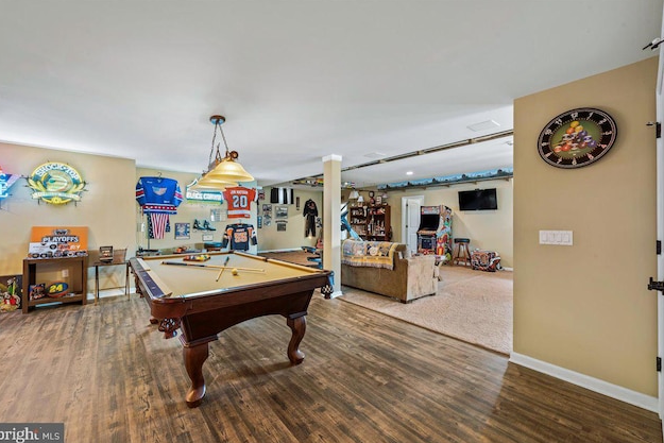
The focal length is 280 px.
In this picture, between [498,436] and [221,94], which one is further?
[221,94]

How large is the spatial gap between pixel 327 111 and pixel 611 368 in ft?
10.9

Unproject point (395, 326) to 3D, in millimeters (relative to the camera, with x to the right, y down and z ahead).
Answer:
(809, 1336, 3557)

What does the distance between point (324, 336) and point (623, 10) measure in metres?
3.49

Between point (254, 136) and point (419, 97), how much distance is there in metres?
2.27

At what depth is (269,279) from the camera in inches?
97.5

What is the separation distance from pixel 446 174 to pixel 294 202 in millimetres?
5704

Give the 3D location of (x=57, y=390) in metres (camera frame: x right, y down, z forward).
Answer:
(-2.17, 1.34, 2.20)

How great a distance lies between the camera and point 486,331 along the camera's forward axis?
338 cm

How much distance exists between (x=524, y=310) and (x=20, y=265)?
6.71 meters

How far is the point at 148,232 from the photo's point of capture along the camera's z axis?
6.23m

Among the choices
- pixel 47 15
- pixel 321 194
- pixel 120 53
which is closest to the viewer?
pixel 47 15

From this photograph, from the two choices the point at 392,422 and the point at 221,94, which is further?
the point at 221,94

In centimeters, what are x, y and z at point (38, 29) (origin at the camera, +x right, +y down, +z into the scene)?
(-178, -117, 168)

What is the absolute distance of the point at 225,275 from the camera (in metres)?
2.70

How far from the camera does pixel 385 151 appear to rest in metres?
4.81

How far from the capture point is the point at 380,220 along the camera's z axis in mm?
10136

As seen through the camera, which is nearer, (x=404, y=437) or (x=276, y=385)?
(x=404, y=437)

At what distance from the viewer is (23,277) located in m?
3.98

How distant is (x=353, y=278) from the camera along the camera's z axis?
5.44m

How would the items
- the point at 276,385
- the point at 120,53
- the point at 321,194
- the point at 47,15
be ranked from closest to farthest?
1. the point at 47,15
2. the point at 120,53
3. the point at 276,385
4. the point at 321,194

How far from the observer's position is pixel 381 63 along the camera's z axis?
2.09 metres

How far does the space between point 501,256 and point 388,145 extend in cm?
524
